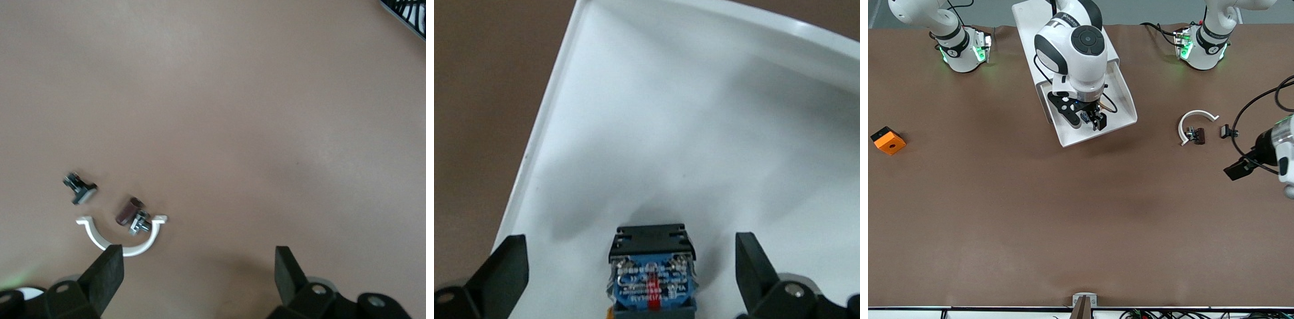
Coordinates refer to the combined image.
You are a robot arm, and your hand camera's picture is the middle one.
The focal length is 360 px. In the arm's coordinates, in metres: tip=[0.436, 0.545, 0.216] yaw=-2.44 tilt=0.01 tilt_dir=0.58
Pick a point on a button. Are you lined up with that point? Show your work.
Button: pixel (650, 274)
Going straight down, the gripper lands at: (631, 238)
Error right in the image ≈ 0.008 m
Error up in the image ≈ -0.009 m
Image right, in the arm's axes = (cos(yaw), sin(yaw)) = (cos(-2.44), sin(-2.44)) = (-0.764, -0.645)
Image up, in the arm's axes = (-sin(yaw), cos(yaw)) = (0.645, -0.764)
Move = error right × image right + error up × image up = 0.008 × (-0.764, -0.645) + (-0.009) × (0.645, -0.764) = (-0.012, 0.002) m
Goal = tip + move = (0.436, 0.545) + (-0.012, 0.002) = (0.424, 0.547) m
Length of the move = √((-0.012)² + 0.002²) = 0.012 m
Lined up (within 0.02 m)? 0.012 < 0.02, so yes
